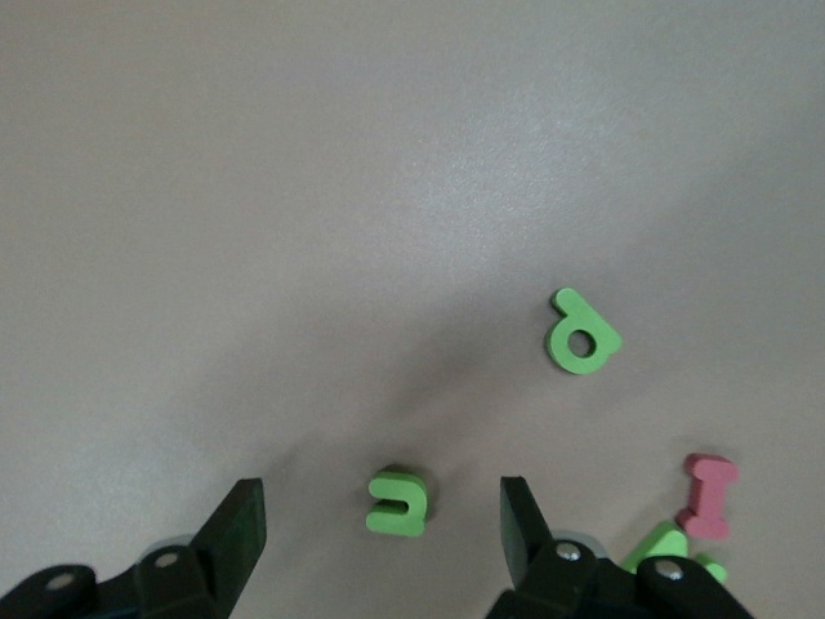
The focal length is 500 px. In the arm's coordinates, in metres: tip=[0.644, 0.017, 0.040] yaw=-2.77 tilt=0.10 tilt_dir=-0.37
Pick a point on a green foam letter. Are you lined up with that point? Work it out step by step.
Green foam letter: pixel (396, 502)
Going straight down, the gripper lands at: (396, 450)
Error right in the picture: about -0.001 m
Error up in the picture: about -0.023 m
Picture right, in the arm's axes = (cos(yaw), sin(yaw)) = (cos(-2.77), sin(-2.77)) = (-0.932, -0.363)
Picture up, in the arm's axes = (-sin(yaw), cos(yaw)) = (0.363, -0.932)
Move = error right * picture right + error up * picture up = -0.001 * (-0.932, -0.363) + (-0.023) * (0.363, -0.932) = (-0.007, 0.022) m
New position = tip + move = (0.644, 0.017) + (-0.007, 0.022) = (0.637, 0.039) m
Distance to move = sqrt((-0.007)^2 + 0.022^2) = 0.023 m
Lined up (within 0.02 m)? 0.023 >= 0.02, so no
